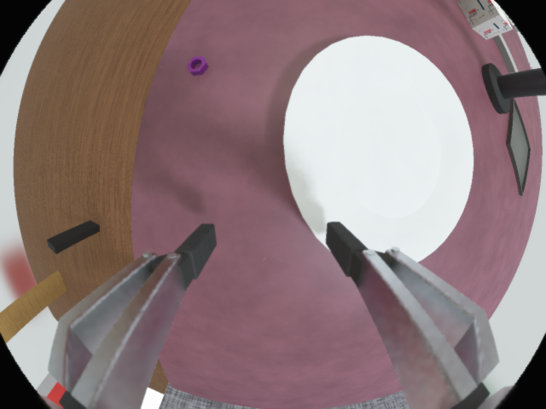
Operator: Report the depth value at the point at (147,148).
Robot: 14.4 centimeters.
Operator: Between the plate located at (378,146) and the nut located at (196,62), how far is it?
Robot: 17.6 centimeters.
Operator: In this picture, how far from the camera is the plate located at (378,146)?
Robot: 13.8 centimeters.
